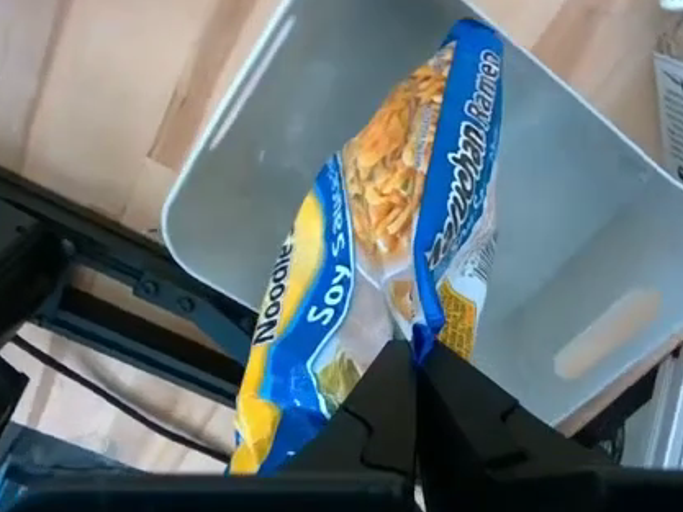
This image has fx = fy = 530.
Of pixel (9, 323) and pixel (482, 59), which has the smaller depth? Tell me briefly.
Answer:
Going with pixel (482, 59).
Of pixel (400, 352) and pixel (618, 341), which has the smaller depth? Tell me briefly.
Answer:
Going with pixel (400, 352).
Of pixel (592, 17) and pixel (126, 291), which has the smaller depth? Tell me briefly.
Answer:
Going with pixel (592, 17).
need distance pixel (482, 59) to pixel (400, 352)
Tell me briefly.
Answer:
Somewhere around 8.9 cm.
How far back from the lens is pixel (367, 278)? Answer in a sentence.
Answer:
Pixel (367, 278) sits about 11.7 cm away.
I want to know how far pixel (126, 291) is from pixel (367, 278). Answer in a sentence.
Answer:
The distance is about 23.3 cm.
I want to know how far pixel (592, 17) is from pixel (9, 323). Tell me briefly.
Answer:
28.7 cm or so.
